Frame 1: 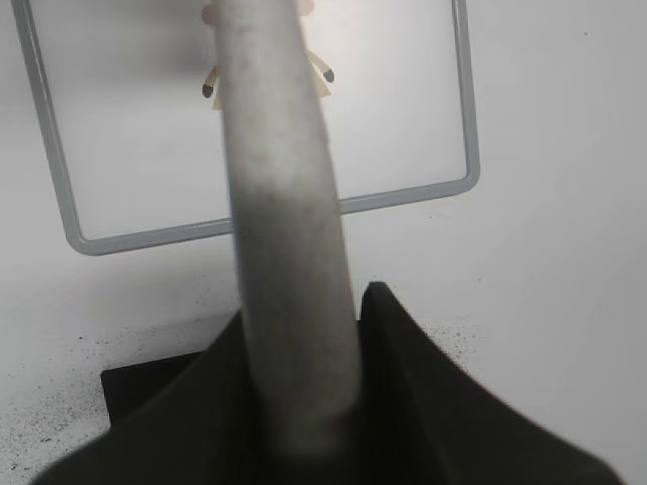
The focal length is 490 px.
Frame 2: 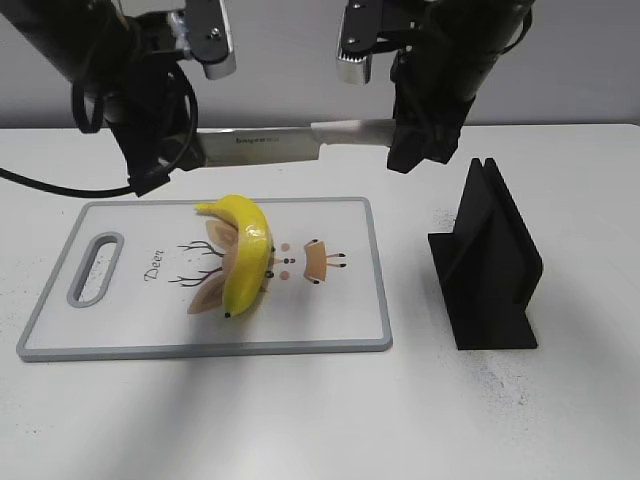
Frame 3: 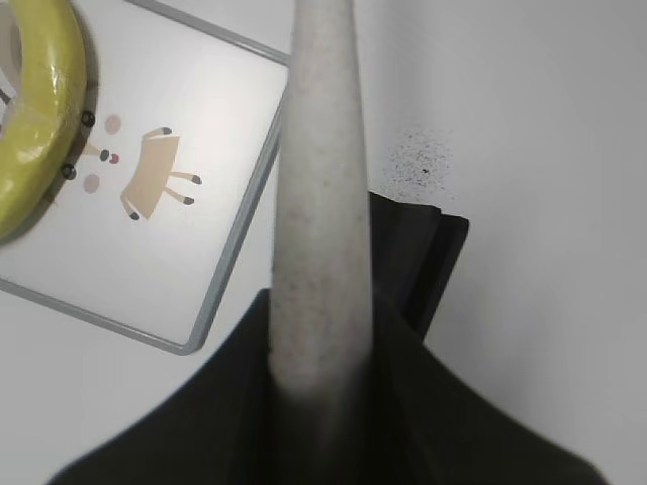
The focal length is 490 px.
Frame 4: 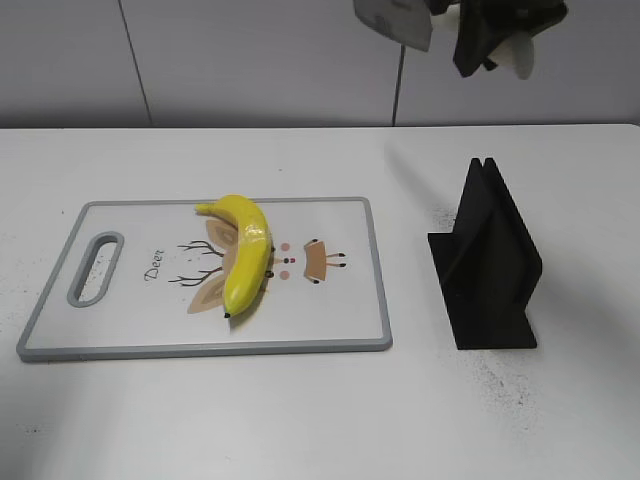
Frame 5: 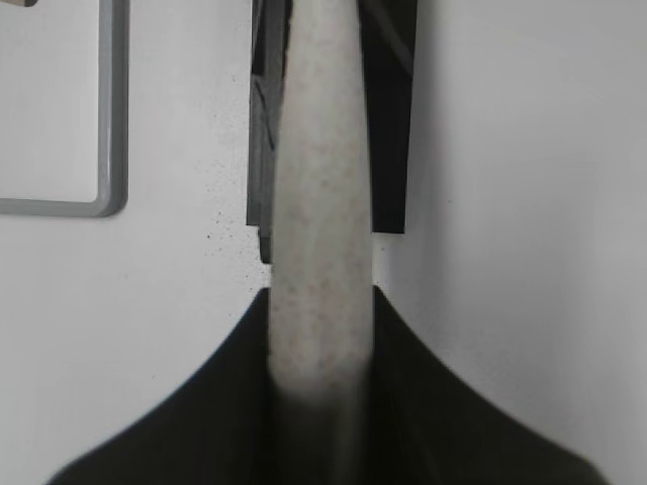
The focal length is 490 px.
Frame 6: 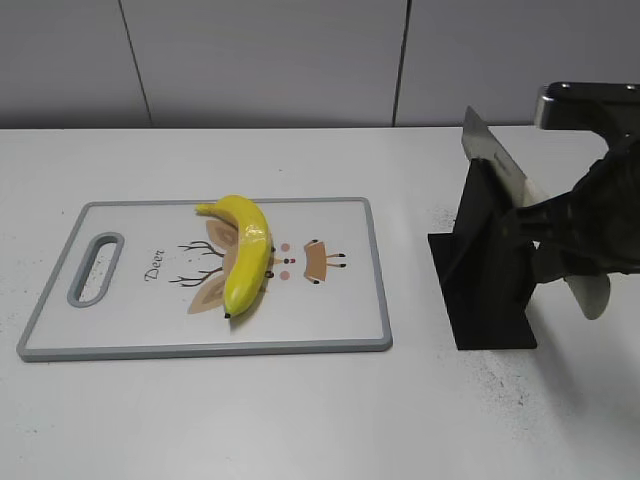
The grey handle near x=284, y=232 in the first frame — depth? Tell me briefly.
Somewhere near 7.5 cm.

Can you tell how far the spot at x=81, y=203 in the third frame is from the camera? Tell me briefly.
Roughly 34.6 cm.

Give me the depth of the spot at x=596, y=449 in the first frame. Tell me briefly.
Looks like 32.5 cm.

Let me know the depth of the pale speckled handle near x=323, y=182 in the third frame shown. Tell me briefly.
About 8.6 cm.

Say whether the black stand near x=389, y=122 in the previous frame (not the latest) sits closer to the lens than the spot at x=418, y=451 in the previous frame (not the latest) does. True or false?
False

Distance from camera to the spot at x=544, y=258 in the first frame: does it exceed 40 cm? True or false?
False

